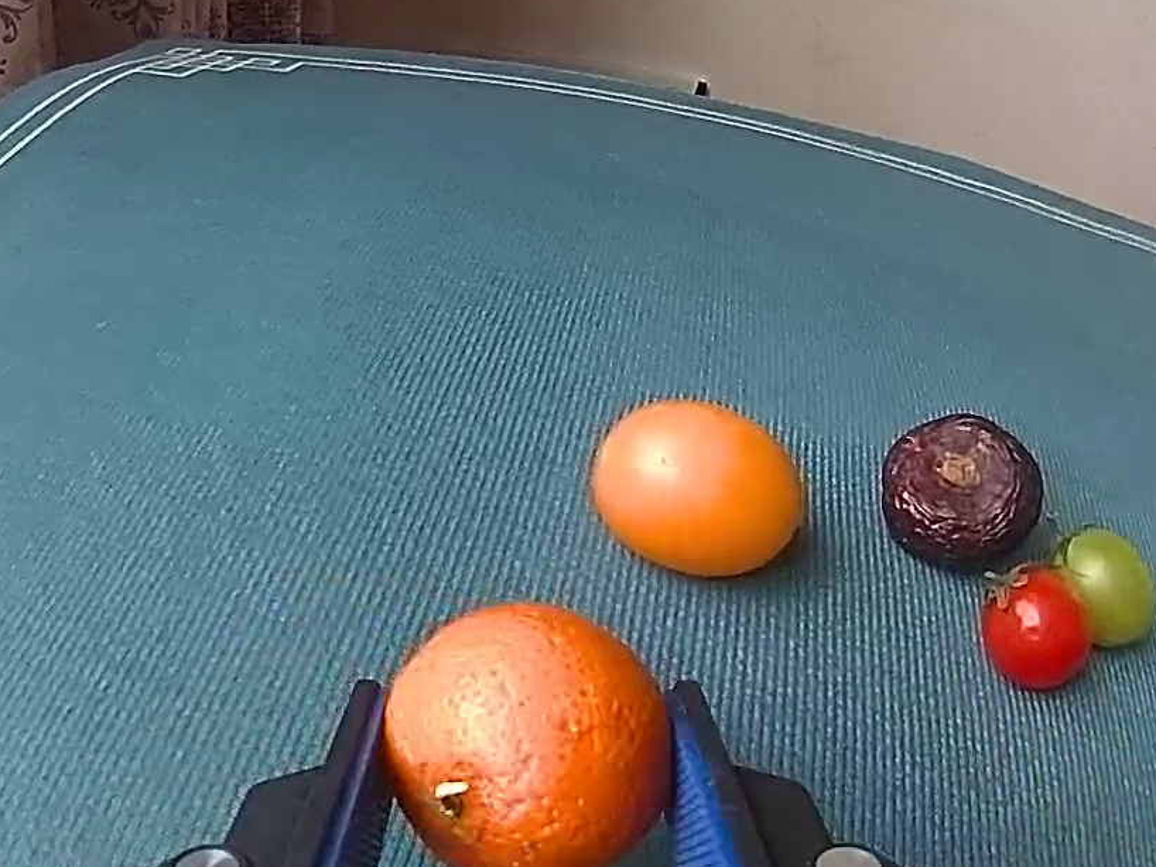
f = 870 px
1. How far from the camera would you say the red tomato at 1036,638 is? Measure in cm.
Roughly 16.4 centimeters.
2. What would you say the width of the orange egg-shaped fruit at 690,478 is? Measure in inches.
Best guess: 1.7 inches.
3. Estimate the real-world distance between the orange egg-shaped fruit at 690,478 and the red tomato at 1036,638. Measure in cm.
Close to 8.7 centimeters.
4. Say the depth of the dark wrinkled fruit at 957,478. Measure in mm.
192 millimeters, roughly.
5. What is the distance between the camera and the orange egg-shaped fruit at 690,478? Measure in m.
About 0.170 meters.
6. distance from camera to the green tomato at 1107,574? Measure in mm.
I'd say 172 millimeters.
